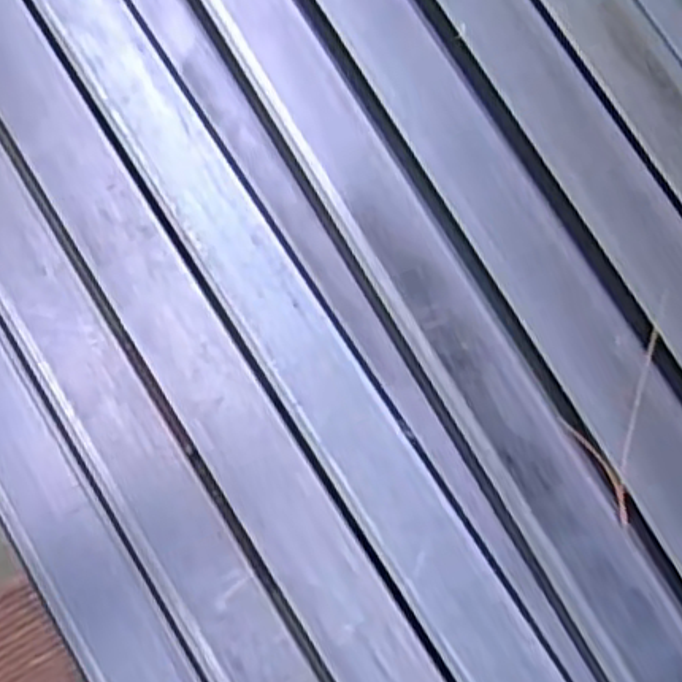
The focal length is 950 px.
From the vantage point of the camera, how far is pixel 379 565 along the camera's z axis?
0.615 meters

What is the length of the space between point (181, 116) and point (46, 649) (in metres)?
0.351

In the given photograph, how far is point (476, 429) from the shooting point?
60.4 cm

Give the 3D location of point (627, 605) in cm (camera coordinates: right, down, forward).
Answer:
(16.1, 14.7, 58.9)

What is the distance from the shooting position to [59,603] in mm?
606

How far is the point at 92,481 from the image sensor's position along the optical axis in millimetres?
600

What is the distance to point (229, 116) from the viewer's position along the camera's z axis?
637 mm

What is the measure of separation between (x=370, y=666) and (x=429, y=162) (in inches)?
12.20

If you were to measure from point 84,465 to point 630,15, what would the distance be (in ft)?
1.584

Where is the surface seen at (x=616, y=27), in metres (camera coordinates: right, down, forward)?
(0.193, -0.221, 0.666)

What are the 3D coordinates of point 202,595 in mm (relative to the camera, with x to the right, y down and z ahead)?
(-85, 151, 597)

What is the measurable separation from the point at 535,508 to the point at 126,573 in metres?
0.250

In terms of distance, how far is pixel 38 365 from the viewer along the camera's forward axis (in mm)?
604

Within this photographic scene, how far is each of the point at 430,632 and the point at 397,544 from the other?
0.053 metres

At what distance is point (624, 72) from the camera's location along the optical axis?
65.3cm

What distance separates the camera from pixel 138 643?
0.599 metres

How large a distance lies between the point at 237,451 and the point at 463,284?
0.177m

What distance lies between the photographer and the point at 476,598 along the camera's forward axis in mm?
608
